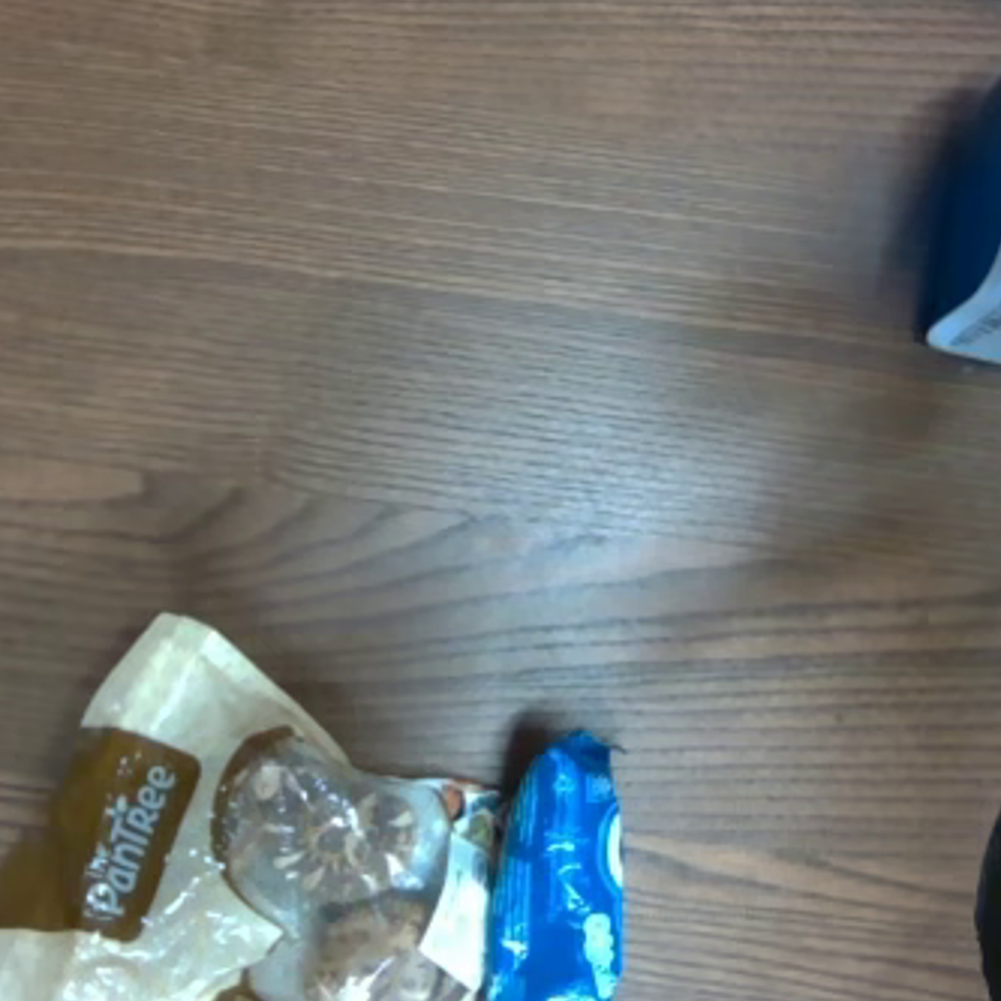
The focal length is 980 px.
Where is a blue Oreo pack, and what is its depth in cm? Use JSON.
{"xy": [557, 882], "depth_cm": 35.0}
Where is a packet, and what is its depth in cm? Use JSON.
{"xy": [238, 903], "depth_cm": 34.9}
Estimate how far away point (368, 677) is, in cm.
39.4
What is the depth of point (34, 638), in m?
0.388
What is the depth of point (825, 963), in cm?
39.7
